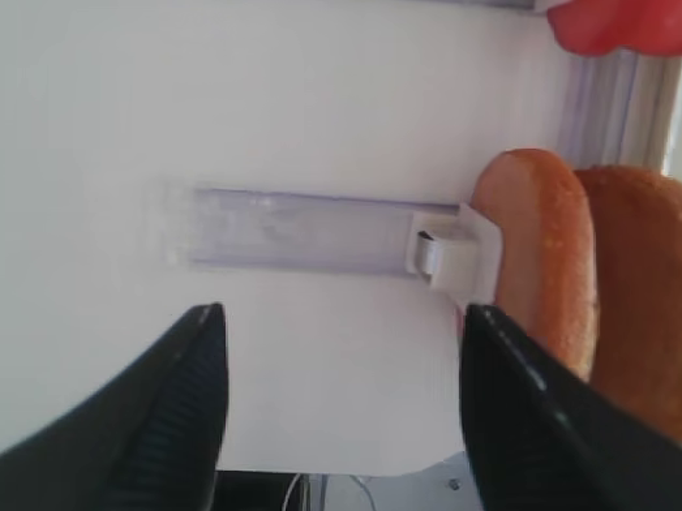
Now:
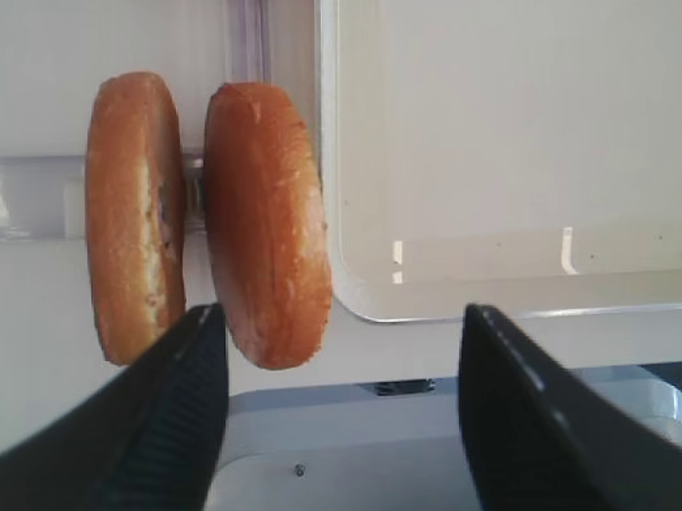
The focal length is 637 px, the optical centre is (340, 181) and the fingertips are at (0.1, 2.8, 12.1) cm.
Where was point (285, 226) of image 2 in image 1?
out of view
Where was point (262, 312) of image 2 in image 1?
[659, 399]
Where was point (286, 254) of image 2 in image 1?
out of view
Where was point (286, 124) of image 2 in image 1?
out of view
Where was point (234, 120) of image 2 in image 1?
[634, 210]
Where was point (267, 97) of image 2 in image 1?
[679, 193]
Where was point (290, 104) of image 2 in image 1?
out of view
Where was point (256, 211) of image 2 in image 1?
[672, 307]
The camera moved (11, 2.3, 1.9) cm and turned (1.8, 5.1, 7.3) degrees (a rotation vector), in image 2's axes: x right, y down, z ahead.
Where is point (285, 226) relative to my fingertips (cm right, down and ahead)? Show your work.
Match in image 1: out of view, so can't triangulate
Depth by eye: about 17.3 cm
Right of the camera = (x - centre x) * depth / focal length = (285 - 340) * 17.3 / 637 = -1.5 cm
Down from the camera = (y - centre y) * depth / focal length = (226 - 181) * 17.3 / 637 = 1.2 cm
From the fingertips = (right, down, depth) - fingertips = (-1.5, 1.2, 17.3) - (0.1, 2.8, 12.1) = (-1.6, -1.6, 5.2) cm
Between the fingers? no
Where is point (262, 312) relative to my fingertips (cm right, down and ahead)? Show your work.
Match in image 1: (659, 399)
Lens distortion: small
Corrected for the turn = (659, 399) rotated by (-1.8, -5.1, -7.3) degrees = (619, 374)
Shift in x = 619 - 262 = 357 px
Pixels from centre = 619 - 340 = 279 px
Depth = (focal length * move right - pixels from centre * move ahead) / shift = (637 * 11 - 279 * 1.9) / 357 = (7007 - 530.1) / 357 = 6476.9 / 357 = 18.1 cm
Right of the camera = (x - centre x) * depth / focal length = (262 - 340) * 18.1 / 637 = -2.2 cm
Down from the camera = (y - centre y) * depth / focal length = (312 - 181) * 18.1 / 637 = 3.7 cm
From the fingertips = (right, down, depth) - fingertips = (-2.2, 3.7, 18.1) - (0.1, 2.8, 12.1) = (-2.3, 0.9, 6.0) cm
Between the fingers? no
